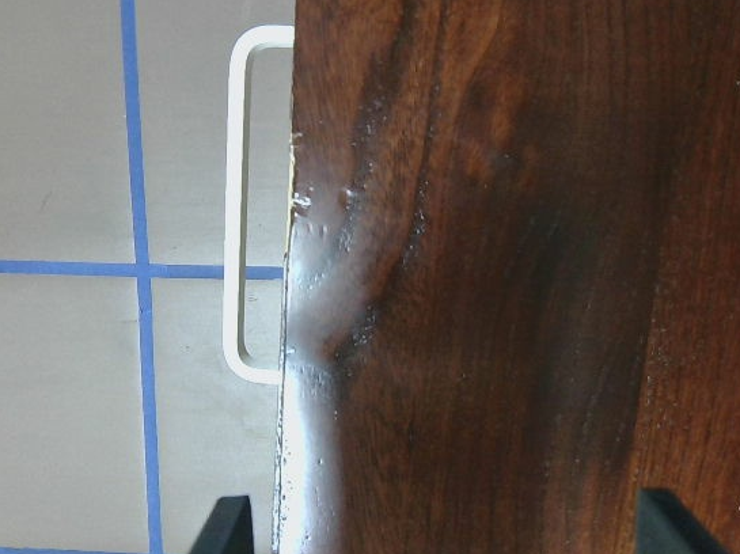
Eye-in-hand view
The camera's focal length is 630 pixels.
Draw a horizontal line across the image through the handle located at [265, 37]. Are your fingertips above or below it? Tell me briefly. The fingertips appear below the handle located at [265, 37] in the image.
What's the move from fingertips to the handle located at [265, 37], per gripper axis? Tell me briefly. 6.9 cm left, 15.0 cm up and 13.4 cm forward.
